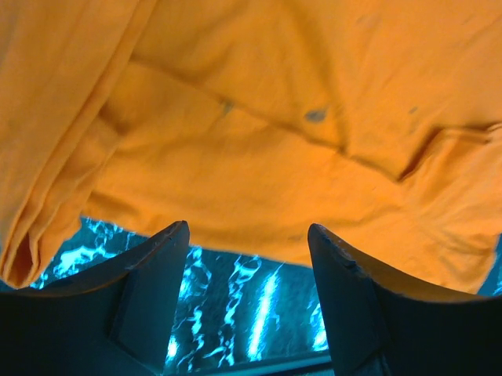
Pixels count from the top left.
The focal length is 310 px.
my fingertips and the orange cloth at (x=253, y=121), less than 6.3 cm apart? no
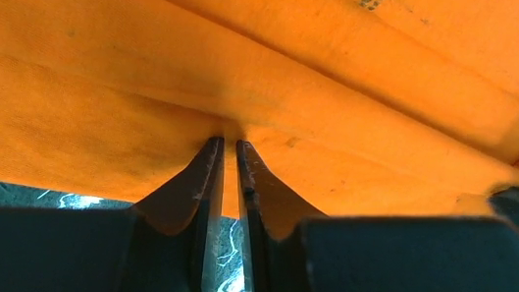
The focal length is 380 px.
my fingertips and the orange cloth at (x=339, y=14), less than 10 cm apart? yes
